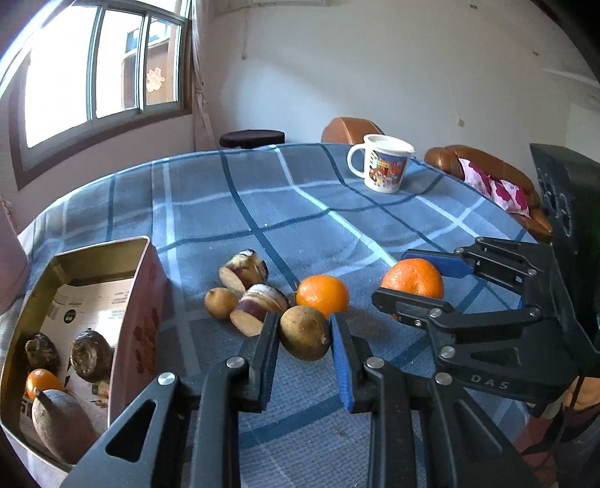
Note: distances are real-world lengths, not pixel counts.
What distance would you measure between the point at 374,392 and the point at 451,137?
3000mm

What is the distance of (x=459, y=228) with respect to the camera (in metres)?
0.316

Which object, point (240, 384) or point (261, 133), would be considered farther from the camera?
point (261, 133)

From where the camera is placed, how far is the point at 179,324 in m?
0.158

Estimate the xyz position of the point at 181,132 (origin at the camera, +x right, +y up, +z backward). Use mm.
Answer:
(-1130, 1178, -1704)

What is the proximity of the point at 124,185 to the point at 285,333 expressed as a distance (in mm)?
370

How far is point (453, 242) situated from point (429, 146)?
257.5 centimetres

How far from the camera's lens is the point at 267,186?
36.8 cm

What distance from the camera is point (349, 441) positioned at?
10.3 centimetres

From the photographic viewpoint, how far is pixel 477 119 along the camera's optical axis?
1.791 metres

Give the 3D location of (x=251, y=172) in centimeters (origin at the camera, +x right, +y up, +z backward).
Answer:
(-8.6, 14.7, -36.8)

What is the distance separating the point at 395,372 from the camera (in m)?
0.070

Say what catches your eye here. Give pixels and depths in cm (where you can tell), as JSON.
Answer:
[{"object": "counter", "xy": [338, 225], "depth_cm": 28.5}, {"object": "smaller brown fruit", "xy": [220, 301], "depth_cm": 15.9}, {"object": "mug", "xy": [383, 163], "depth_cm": 36.9}, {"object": "tin", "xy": [124, 300]}]

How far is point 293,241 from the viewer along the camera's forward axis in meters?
0.259

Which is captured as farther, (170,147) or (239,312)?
(170,147)

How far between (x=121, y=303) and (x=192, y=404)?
16.6 centimetres

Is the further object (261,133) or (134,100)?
(261,133)

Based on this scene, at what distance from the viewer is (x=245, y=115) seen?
208.9 centimetres
